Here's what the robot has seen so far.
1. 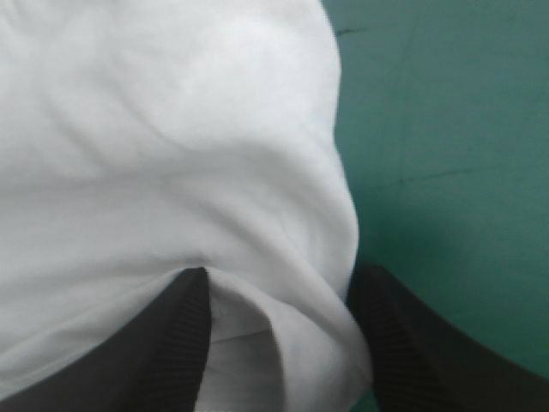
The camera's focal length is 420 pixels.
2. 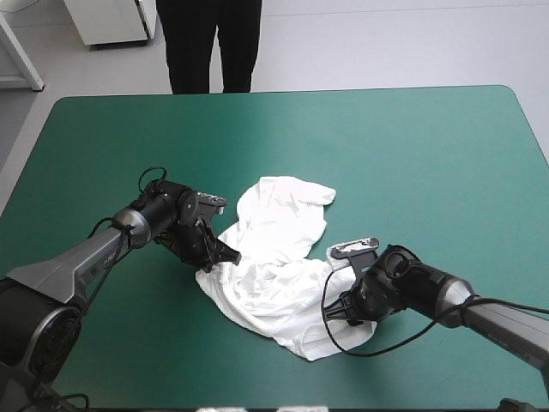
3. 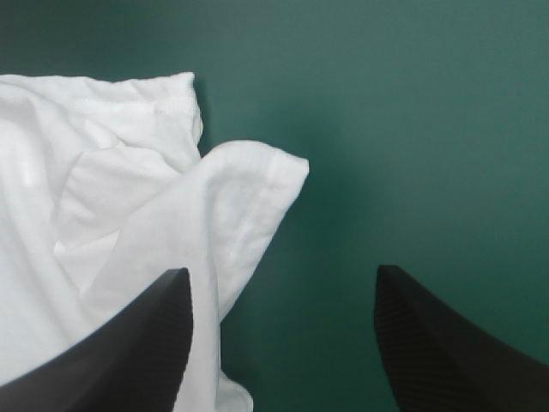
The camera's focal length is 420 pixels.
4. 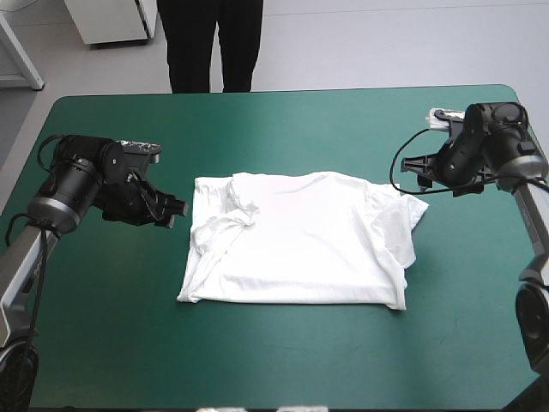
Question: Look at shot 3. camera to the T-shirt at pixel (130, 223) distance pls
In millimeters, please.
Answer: 225 millimeters

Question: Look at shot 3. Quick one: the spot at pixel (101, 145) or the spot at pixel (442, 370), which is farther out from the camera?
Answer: the spot at pixel (101, 145)

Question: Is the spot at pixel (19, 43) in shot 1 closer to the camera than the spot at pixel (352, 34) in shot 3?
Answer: yes

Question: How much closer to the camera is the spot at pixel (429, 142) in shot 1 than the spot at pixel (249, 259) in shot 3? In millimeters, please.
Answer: 119 millimeters

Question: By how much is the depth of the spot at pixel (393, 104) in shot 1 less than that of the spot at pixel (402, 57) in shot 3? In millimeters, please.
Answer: 120 millimeters

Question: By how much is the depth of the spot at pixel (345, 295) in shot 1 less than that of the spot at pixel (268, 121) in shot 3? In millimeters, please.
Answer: 115 millimeters

